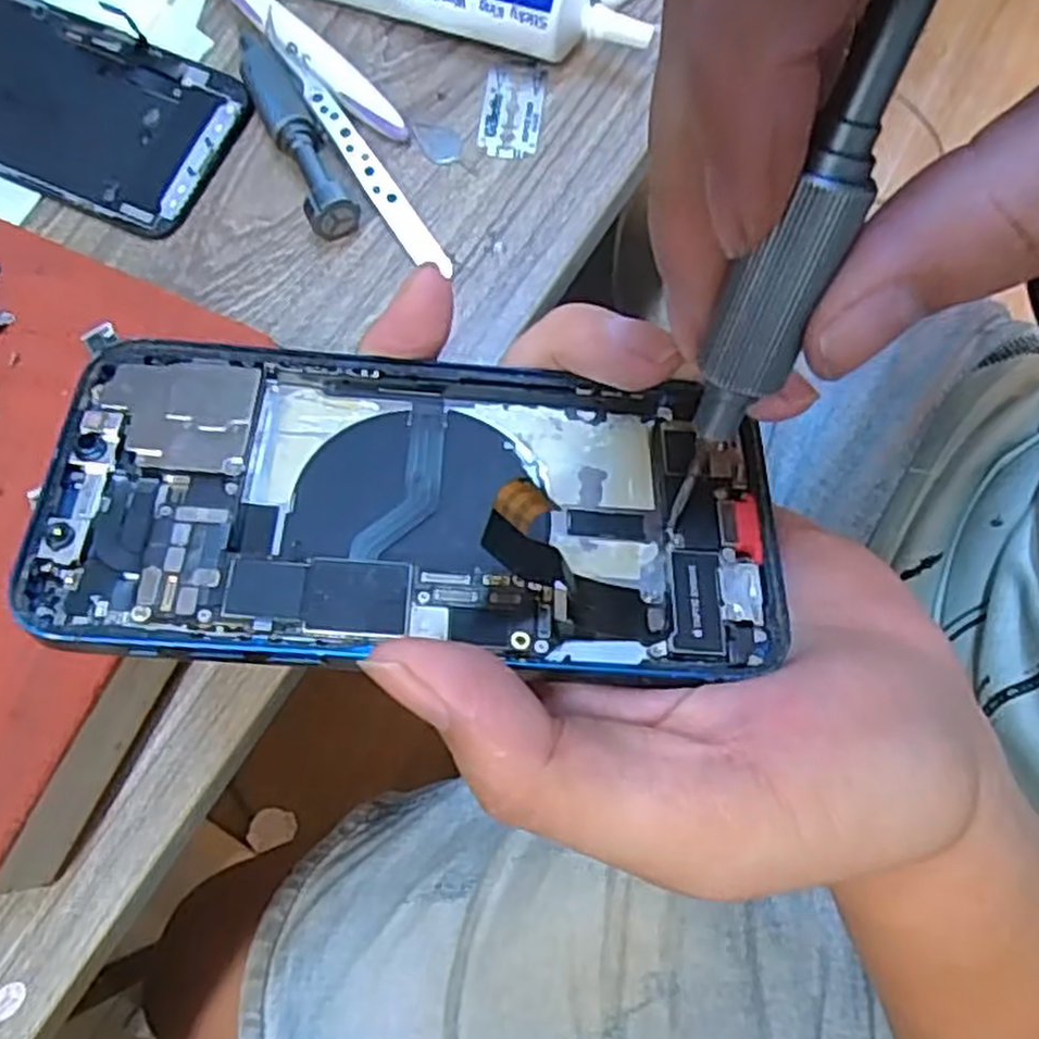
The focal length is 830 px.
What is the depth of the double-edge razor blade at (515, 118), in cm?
30.0
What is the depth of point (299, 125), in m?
0.28
